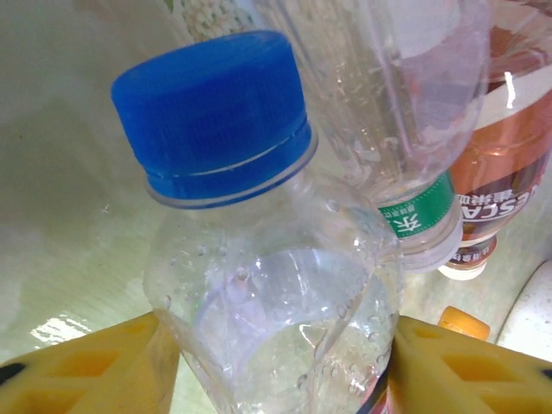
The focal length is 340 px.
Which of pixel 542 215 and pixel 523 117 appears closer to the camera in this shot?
pixel 523 117

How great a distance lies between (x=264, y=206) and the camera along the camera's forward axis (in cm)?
7.5

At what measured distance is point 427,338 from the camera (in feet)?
0.246

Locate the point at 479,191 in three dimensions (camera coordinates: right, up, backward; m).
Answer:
(0.083, 0.006, -0.137)

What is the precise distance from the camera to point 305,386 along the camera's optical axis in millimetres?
74

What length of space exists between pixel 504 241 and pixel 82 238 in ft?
1.251

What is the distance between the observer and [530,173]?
0.133 m

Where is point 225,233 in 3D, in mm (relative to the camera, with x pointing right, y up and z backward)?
(-12, -6, -78)

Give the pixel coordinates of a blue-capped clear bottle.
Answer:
(268, 302)

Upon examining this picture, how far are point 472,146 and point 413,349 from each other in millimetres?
83

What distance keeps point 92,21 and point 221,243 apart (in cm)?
6.2

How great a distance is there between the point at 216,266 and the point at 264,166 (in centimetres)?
2.5

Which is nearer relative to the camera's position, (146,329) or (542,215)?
(146,329)

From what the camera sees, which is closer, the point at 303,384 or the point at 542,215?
the point at 303,384

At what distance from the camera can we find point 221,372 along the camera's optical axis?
7.5 cm

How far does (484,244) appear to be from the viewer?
18.4 cm

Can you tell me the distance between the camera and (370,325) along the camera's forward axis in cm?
7.5

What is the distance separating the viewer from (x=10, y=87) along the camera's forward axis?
0.075 m
